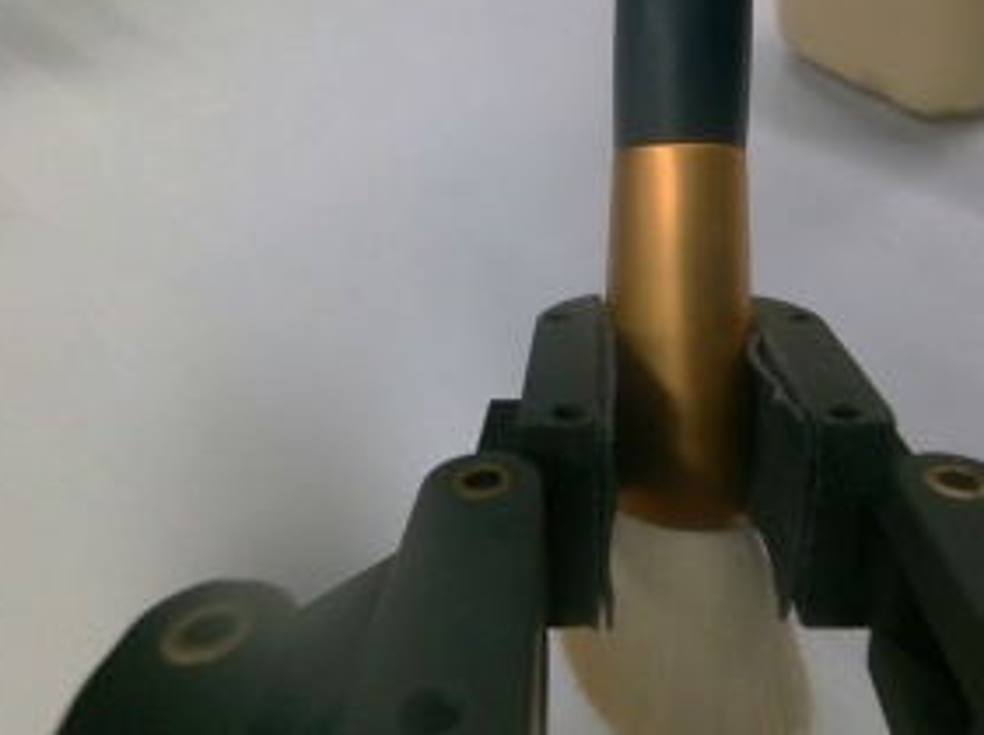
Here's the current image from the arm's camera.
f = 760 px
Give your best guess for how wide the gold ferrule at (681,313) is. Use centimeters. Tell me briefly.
About 1.4 cm, judging by the image.

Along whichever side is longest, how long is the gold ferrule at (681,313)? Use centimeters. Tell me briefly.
I'd guess 3.9 cm.

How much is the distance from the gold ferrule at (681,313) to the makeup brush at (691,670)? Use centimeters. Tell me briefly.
It's about 3.7 cm.

